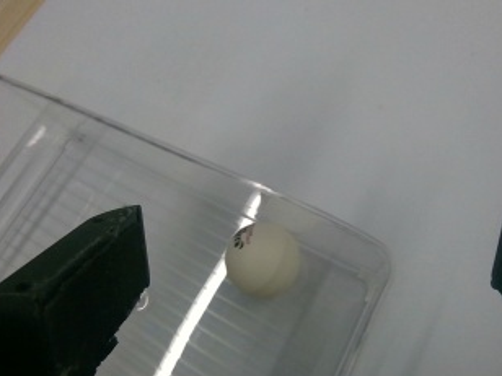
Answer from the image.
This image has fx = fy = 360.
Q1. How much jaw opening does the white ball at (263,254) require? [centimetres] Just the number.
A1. 4.0

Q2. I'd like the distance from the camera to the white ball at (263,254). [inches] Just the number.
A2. 7.0

